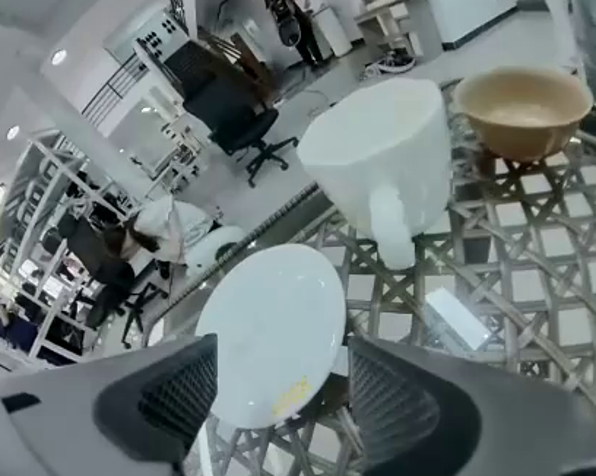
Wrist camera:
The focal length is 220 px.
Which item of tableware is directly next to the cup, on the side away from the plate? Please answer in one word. Bowl
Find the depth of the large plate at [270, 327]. 0.18 m
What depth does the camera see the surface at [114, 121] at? 5.42 m
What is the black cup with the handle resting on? The cup with the handle is white rather than black, and it rests on the table with the woven lattice pattern.
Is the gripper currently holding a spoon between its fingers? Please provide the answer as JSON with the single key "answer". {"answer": "no"}
